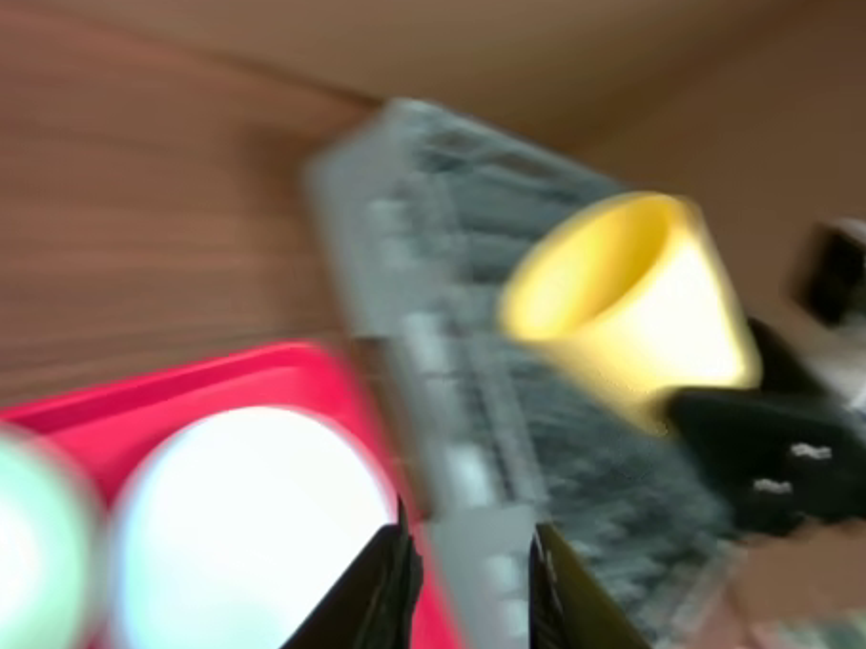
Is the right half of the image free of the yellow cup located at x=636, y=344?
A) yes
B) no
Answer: B
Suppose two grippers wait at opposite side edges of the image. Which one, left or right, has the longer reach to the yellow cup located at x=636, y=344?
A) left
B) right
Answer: A
